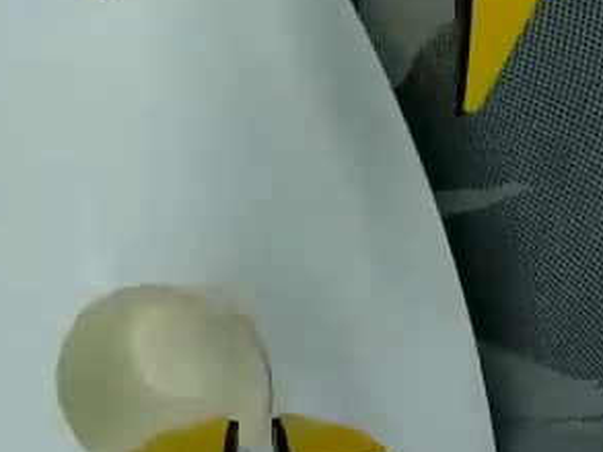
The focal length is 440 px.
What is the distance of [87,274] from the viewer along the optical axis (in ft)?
0.758

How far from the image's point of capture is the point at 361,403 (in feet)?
0.835

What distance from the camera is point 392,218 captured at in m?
0.264

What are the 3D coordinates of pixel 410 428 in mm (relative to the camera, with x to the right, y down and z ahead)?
(75, 133, 260)

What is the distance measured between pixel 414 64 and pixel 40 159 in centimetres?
27.3

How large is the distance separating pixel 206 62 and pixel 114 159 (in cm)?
8.2

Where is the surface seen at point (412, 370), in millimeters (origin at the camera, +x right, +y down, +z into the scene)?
(73, 92, 262)

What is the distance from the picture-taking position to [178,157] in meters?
0.244

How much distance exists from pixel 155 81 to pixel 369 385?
22.9cm

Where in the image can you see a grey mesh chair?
[589,196]

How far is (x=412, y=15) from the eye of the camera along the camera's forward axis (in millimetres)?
292

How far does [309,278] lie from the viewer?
253 mm

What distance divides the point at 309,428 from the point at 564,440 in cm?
26.6

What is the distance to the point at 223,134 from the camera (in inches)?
9.81

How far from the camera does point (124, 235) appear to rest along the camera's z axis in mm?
236

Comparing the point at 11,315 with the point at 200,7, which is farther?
the point at 200,7

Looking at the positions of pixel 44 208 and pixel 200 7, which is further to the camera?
pixel 200 7

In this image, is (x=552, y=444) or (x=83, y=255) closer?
(x=83, y=255)
